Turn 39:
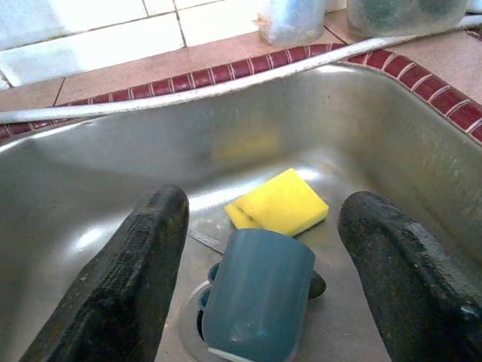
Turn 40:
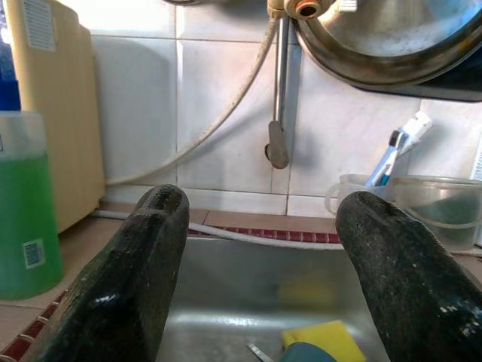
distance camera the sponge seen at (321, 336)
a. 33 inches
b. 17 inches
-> b. 17 inches
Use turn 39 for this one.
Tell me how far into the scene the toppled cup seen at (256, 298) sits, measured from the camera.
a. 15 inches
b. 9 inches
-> b. 9 inches
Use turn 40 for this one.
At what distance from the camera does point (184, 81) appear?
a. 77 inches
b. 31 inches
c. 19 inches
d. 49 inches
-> c. 19 inches
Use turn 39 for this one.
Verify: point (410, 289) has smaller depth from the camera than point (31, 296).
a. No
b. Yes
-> b. Yes
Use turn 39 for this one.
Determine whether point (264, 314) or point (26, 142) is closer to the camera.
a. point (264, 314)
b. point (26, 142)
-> a. point (264, 314)
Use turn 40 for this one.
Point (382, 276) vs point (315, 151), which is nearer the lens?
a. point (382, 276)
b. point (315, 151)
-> a. point (382, 276)
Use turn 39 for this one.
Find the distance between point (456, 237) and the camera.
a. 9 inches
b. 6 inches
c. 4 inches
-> a. 9 inches
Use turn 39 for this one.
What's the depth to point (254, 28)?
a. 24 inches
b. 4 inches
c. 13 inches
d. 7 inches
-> c. 13 inches
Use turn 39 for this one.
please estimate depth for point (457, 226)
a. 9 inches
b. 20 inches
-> a. 9 inches
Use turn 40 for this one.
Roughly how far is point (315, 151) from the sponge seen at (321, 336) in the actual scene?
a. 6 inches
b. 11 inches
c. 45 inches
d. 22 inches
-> b. 11 inches
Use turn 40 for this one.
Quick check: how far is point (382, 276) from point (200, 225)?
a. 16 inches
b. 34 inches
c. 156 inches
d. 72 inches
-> a. 16 inches
